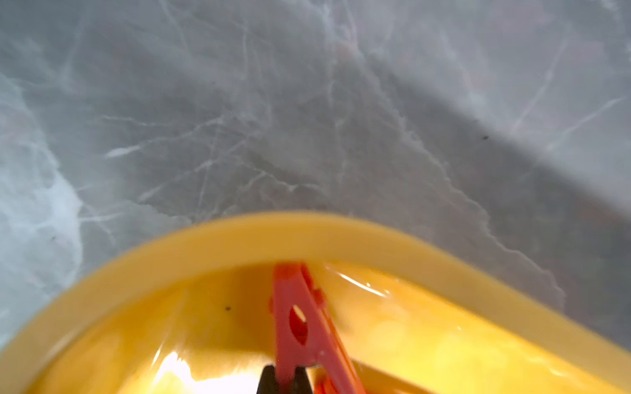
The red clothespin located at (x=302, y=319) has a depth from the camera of 0.09 m.
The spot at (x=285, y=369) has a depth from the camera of 0.08 m.
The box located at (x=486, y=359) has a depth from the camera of 0.12 m.
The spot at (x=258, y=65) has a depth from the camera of 0.10 m.
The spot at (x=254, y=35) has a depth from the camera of 0.10 m.
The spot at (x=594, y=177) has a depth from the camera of 0.13 m.
